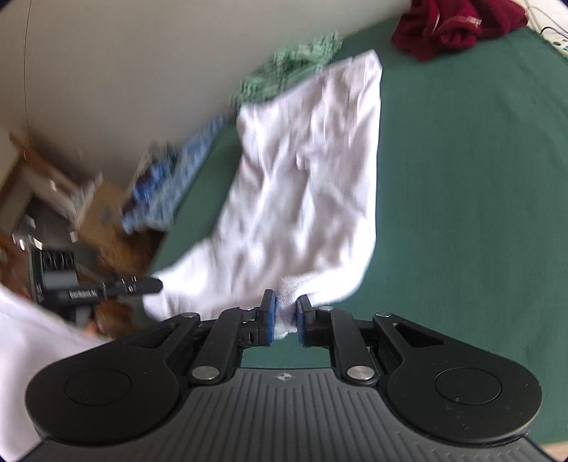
<question>For this photo, is the point at (x=504, y=273) or the point at (x=461, y=188) closer to the camera?</question>
<answer>The point at (x=504, y=273) is closest.</answer>
<question>From this vantage point, how far off is the point at (x=455, y=75)?</question>
<answer>Around 11.7 in.</answer>
<question>From this vantage point, how far off is the point at (x=487, y=104)?</question>
<answer>About 9.7 in from the camera.</answer>
<question>Tell me the distance from the viewpoint to the point at (x=429, y=124).</question>
<answer>It's about 11.8 in away.</answer>
<question>Quick one: depth of the point at (x=448, y=137)?</question>
<answer>It's about 10.6 in away.</answer>
